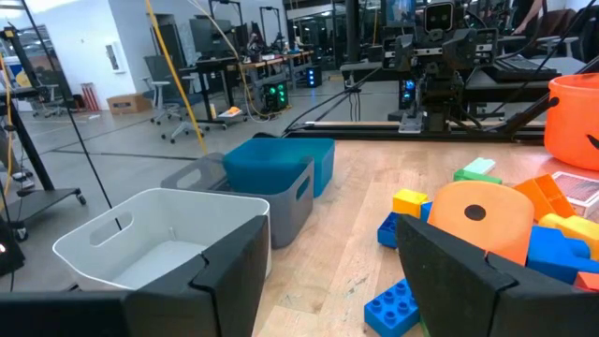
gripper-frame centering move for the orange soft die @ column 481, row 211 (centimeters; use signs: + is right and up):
(+14.8, -6.9)
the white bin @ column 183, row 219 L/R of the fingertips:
left
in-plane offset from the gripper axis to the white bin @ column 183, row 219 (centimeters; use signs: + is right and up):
(-16.9, -14.3)
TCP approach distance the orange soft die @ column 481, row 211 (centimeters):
14.3
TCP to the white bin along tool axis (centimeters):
26.1
